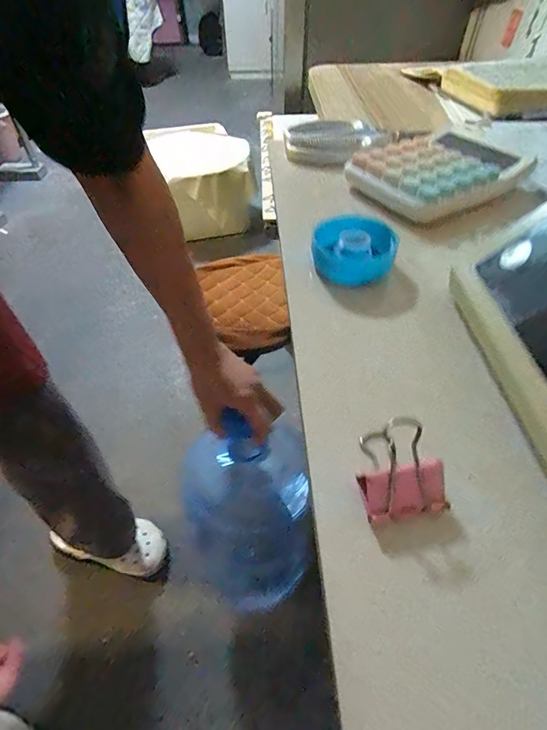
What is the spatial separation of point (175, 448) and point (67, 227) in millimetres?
1798

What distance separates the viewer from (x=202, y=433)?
3.927ft

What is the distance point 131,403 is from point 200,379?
840mm

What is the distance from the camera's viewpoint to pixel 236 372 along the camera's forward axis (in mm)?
461

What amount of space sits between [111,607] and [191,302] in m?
0.802

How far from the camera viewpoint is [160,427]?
121.2 cm

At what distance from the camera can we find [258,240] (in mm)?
1783

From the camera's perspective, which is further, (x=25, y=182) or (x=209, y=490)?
(x=25, y=182)

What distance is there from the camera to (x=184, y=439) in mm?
1201

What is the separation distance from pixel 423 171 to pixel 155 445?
3.632 feet

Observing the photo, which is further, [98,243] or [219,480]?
[98,243]

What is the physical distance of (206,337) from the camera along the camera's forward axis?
450mm

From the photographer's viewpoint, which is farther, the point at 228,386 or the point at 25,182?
the point at 25,182

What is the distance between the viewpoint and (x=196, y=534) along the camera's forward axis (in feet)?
3.589

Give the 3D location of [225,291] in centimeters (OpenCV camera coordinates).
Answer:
(-10.2, -15.7, 79.7)

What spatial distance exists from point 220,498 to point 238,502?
5.7 centimetres

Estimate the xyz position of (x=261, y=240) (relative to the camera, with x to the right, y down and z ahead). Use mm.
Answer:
(-55, -589, 1773)

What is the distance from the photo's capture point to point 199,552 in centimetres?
105.2

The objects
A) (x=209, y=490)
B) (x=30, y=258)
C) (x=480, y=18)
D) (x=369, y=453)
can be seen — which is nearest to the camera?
(x=369, y=453)

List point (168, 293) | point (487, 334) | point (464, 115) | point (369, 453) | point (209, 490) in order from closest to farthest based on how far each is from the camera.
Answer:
1. point (369, 453)
2. point (487, 334)
3. point (168, 293)
4. point (464, 115)
5. point (209, 490)

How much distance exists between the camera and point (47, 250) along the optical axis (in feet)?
7.301

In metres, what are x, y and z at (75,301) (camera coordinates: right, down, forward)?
(-1.178, -0.381, 2.228)

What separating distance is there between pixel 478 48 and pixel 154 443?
212.9cm
